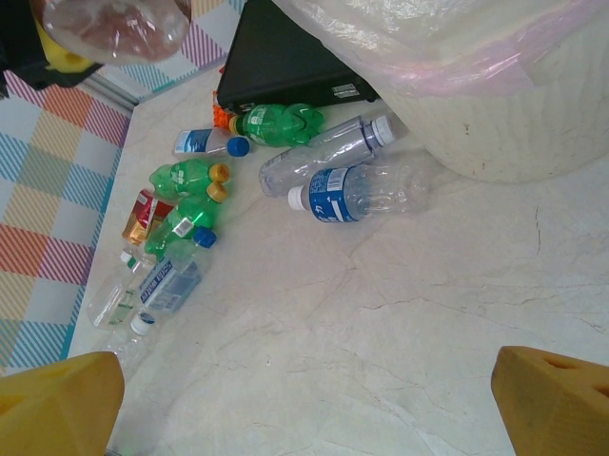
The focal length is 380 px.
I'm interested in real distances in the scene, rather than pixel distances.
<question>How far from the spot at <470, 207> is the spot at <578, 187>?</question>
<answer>90 mm</answer>
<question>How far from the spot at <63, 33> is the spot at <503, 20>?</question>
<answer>196 mm</answer>
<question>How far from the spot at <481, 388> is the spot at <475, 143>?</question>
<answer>211 mm</answer>
